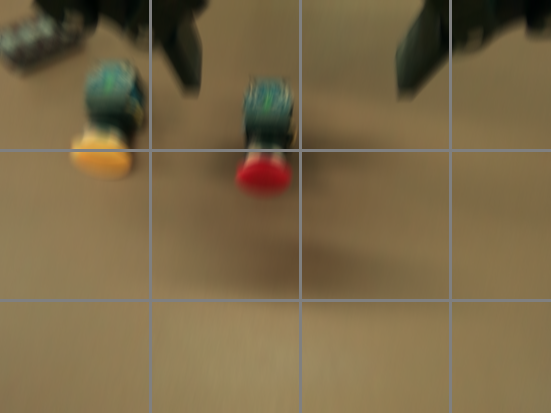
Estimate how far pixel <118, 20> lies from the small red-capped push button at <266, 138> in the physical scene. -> Approximately 13.8 cm
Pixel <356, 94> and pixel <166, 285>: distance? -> Approximately 21.3 cm
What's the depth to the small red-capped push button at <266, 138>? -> Approximately 23.4 cm
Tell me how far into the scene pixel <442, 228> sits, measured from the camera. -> Approximately 24.0 cm
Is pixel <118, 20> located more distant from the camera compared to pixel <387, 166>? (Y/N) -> N
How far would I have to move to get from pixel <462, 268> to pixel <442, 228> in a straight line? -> Approximately 3.1 cm
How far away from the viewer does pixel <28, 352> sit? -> Approximately 21.4 cm
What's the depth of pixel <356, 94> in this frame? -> Approximately 27.9 cm
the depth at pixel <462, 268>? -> Approximately 23.1 cm
